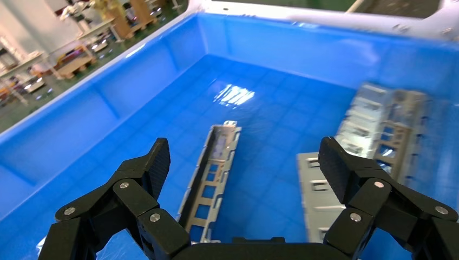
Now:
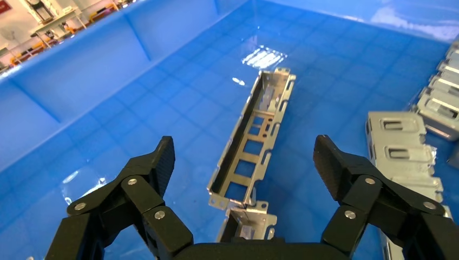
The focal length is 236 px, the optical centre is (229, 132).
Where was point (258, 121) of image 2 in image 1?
[214, 168]
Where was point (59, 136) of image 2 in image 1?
[33, 198]
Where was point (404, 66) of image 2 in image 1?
[327, 110]
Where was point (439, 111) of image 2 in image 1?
[348, 149]
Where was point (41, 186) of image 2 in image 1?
[14, 251]
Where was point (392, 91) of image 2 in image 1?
[318, 133]
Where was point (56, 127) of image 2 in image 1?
[29, 190]
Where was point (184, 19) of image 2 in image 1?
[147, 80]
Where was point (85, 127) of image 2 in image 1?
[59, 187]
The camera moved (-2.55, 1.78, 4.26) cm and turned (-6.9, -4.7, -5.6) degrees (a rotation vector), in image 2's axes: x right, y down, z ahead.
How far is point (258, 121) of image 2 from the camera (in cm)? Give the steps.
In image 1: (214, 168)
Lens distortion: small
With the camera's turn undone = (214, 168) rotated by (6.9, 4.7, 5.6) degrees = (231, 139)
Shift in x = 231 - 258 = -27 px
Pixels from centre = 231 - 229 = 2 px
Depth = (focal length · move right - pixels from centre · move ahead) / shift = (236 · (-2.55) - 2 · 4.26) / (-27) = (-601.8 - 8.52) / (-27) = -610.32 / (-27) = 22.6 cm
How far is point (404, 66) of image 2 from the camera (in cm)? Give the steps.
In image 1: (327, 110)
Lens distortion: small
With the camera's turn undone = (327, 110) rotated by (6.9, 4.7, 5.6) degrees = (356, 91)
Shift in x = 356 - 404 = -48 px
Pixels from centre = 356 - 229 = 127 px
Depth = (focal length · move right - pixels from centre · move ahead) / shift = (236 · (-2.55) - 127 · 4.26) / (-48) = (-601.8 - 541.02) / (-48) = -1142.82 / (-48) = 23.8 cm
